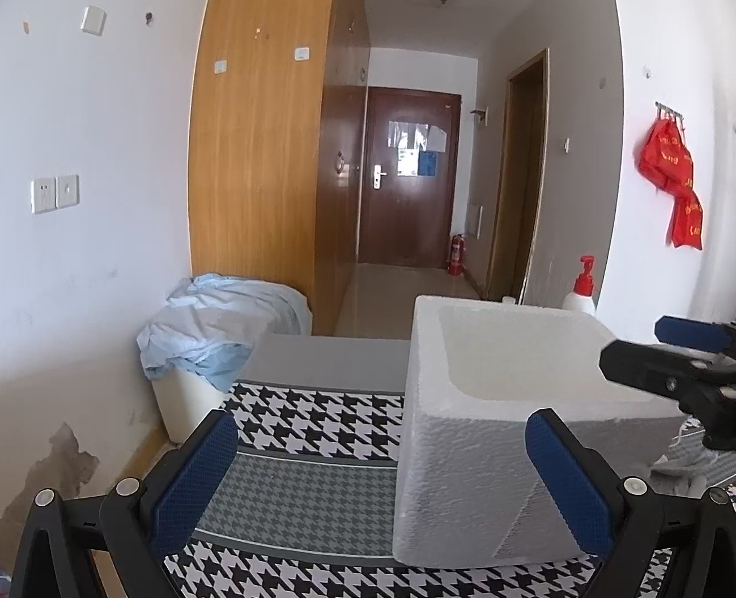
### I'd like the distance from the camera to the surface at (240,60).
A) 216.3 cm B) 114.3 cm C) 60.4 cm
B)

### please estimate depth for the surface at (375,563)
A) 36.7 cm B) 21.4 cm
B)

### the depth at the surface at (518,46)?
A) 204.7 cm B) 446.2 cm C) 93.9 cm D) 43.1 cm
A)

### Please tell me the depth of the surface at (340,533) as seen from the camera.
A) 11.9 cm B) 5.8 cm C) 24.1 cm
C)

### Is it the surface at (412,500) or the surface at (354,507) that's closer to the camera?
A) the surface at (354,507) B) the surface at (412,500)
B)

### depth of the surface at (234,253)
A) 73.9 cm B) 144.1 cm C) 38.0 cm
B)

